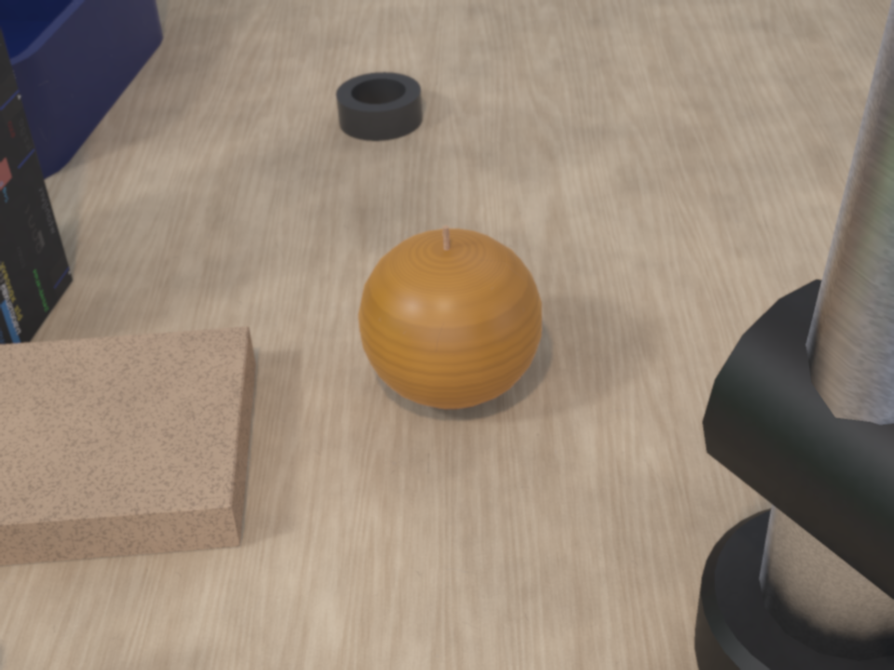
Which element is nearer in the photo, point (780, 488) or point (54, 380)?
point (780, 488)

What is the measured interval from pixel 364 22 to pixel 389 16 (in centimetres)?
1.9

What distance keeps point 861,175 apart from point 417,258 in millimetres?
222

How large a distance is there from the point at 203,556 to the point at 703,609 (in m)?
0.19

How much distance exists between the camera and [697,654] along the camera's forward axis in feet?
1.35

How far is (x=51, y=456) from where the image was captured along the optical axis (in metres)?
0.48

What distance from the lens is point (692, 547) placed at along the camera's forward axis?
456mm

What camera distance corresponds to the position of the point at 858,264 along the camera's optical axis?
30.5 cm

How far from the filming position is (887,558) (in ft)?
1.04

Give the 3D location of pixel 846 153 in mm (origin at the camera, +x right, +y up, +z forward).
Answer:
(219, 100, 673)

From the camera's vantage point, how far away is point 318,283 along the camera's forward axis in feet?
1.96

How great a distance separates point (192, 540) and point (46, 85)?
0.32m

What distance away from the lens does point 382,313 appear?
48.7 cm

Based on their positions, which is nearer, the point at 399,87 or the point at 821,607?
the point at 821,607

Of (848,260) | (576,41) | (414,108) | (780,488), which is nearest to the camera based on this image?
(848,260)

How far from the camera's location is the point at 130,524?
454 millimetres

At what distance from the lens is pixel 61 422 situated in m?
0.49

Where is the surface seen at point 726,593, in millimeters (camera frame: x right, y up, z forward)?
(90, -83, 395)

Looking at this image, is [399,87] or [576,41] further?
[576,41]

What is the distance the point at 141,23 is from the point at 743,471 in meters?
0.57

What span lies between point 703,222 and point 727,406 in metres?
0.29

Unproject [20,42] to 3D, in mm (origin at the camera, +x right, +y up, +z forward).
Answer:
(-287, 197, 827)

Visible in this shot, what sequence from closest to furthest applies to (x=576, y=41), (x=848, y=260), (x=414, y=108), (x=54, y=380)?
1. (x=848, y=260)
2. (x=54, y=380)
3. (x=414, y=108)
4. (x=576, y=41)
